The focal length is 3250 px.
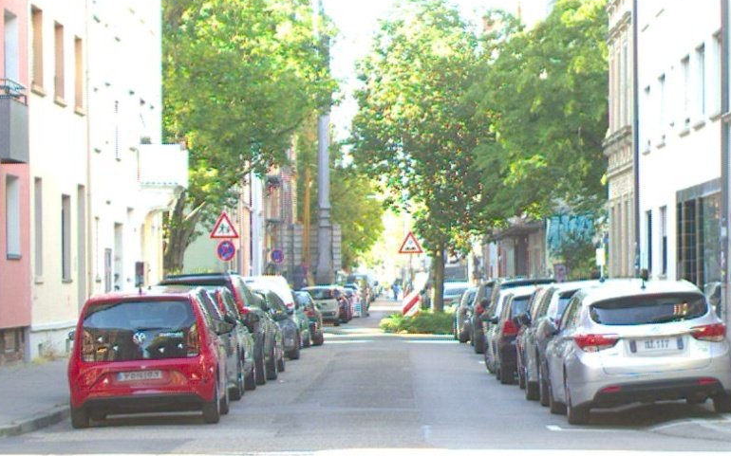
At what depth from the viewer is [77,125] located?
6028 cm

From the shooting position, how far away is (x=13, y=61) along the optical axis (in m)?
52.6

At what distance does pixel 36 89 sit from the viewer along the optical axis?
53581 millimetres

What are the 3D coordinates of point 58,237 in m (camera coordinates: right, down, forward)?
(-5.29, 0.17, 56.12)

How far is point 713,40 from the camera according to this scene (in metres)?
62.3

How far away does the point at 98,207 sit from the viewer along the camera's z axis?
6413 cm

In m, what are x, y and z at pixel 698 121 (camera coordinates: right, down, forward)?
(6.72, -2.13, 65.67)

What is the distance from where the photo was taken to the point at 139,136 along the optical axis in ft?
240

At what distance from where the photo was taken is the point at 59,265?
56.5 meters

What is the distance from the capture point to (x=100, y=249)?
64.2 meters

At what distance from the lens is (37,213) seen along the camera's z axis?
182 ft

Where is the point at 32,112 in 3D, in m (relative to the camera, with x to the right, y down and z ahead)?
(-5.14, -1.77, 50.44)
